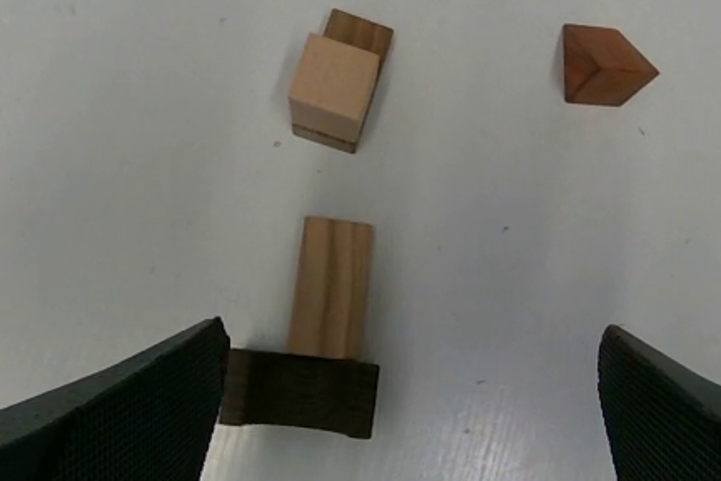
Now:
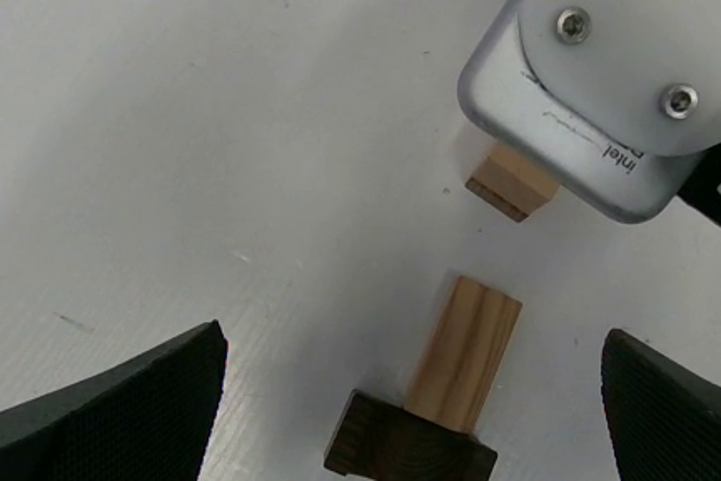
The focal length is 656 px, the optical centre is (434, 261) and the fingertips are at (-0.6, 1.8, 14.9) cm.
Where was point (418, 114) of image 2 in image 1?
[232, 80]
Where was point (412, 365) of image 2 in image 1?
[286, 311]
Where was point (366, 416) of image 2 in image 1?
[246, 367]
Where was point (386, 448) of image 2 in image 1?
[281, 393]
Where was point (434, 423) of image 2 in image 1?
[318, 357]
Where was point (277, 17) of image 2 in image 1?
[70, 27]
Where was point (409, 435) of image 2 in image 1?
[299, 374]
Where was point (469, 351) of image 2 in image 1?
[333, 282]
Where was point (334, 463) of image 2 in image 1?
[229, 418]
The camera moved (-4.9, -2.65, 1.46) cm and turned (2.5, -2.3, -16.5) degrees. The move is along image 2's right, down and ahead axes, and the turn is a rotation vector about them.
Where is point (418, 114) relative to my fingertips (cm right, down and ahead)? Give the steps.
Same point in image 1: (232, 80)
Lens distortion: small
Without the rotation = (232, 80) rotated by (-2.5, 2.3, 16.5) degrees = (317, 67)
Disparity in x = 317 - 418 = -101 px
Pixels from centre = 317 - 434 = -117 px
Depth = (focal length * move right - pixels from centre * move ahead) / disparity = (656 * (-4.9) - (-117) * 1.46) / (-101) = (-3214.4 - (-170.82)) / (-101) = -3043.58 / (-101) = 30.1 cm
Right of the camera = (x - centre x) * depth / focal length = (418 - 434) * 30.1 / 656 = -0.7 cm
Down from the camera = (y - centre y) * depth / focal length = (114 - 261) * 30.1 / 656 = -6.7 cm
From the fingertips = (right, down, depth) - fingertips = (-0.7, -6.7, 30.1) - (-0.6, 1.8, 14.9) = (-0.1, -8.5, 15.2) cm
Would the fingertips close on that exact spot? no
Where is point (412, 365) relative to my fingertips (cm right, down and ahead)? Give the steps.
Same point in image 1: (286, 311)
Lens distortion: small
Without the rotation = (286, 311) rotated by (-2.5, 2.3, 16.5) degrees = (301, 299)
Disparity in x = 301 - 412 = -111 px
Pixels from centre = 301 - 434 = -133 px
Depth = (focal length * move right - pixels from centre * move ahead) / disparity = (656 * (-4.9) - (-133) * 1.46) / (-111) = (-3214.4 - (-194.18)) / (-111) = -3020.22 / (-111) = 27.2 cm
Right of the camera = (x - centre x) * depth / focal length = (412 - 434) * 27.2 / 656 = -0.9 cm
Down from the camera = (y - centre y) * depth / focal length = (365 - 261) * 27.2 / 656 = 4.3 cm
From the fingertips = (right, down, depth) - fingertips = (-0.9, 4.3, 27.2) - (-0.6, 1.8, 14.9) = (-0.3, 2.5, 12.3) cm
Would the fingertips close on that exact spot? no
